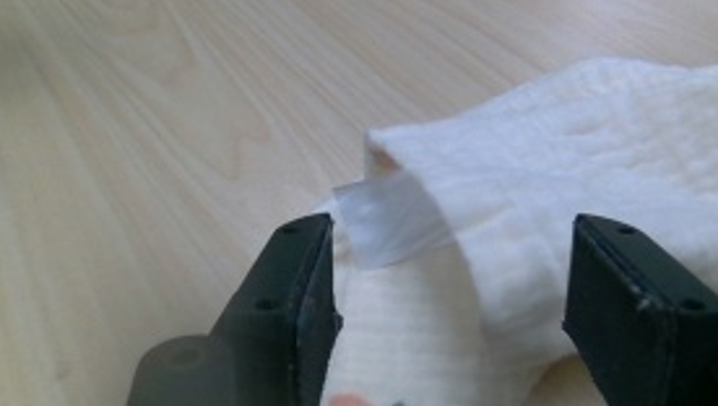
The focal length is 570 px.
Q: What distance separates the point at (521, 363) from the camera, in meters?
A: 0.151 m.
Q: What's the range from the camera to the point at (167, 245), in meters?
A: 0.222 m.
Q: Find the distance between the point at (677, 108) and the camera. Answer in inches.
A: 7.2 in.
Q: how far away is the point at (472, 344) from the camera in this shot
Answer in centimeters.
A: 16.0 cm.
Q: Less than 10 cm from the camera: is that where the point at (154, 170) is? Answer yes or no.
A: No.
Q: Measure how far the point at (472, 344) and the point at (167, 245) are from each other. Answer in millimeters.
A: 125 mm.
